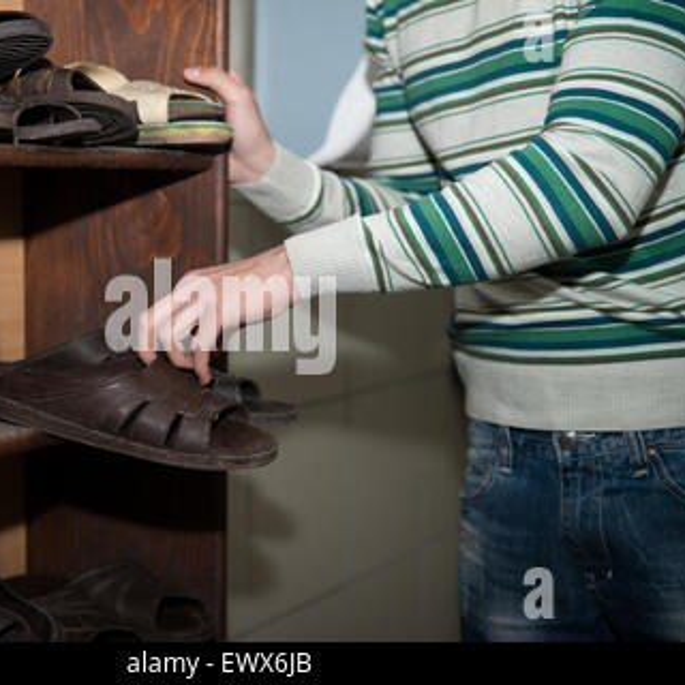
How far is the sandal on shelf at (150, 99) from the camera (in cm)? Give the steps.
Edges: (64, 67), (224, 112)
Real size ≈ 18.5 cm
Size in pixels = sqrt((224 - 64)^2 + (112 - 67)^2) = 166 px
Focal length ≈ 960 px
Depth = focal length * real size / size in pixels = 960 * 18.5 / 166 = 107.0 cm
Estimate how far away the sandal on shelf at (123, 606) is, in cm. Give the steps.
Edges: (7, 581), (214, 638)
Real size ≈ 27.9 cm
Size in pixels = sqrt((214 - 7)^2 + (638 - 581)^2) = 215 px
Depth = focal length * real size / size in pixels = 960 * 27.9 / 215 = 124.6 cm
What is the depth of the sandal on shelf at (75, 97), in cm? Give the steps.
Edges: (20, 73), (135, 141)
Real size ≈ 13.5 cm
Size in pixels = sqrt((135 - 20)^2 + (141 - 73)^2) = 134 px
Depth = focal length * real size / size in pixels = 960 * 13.5 / 134 = 96.7 cm
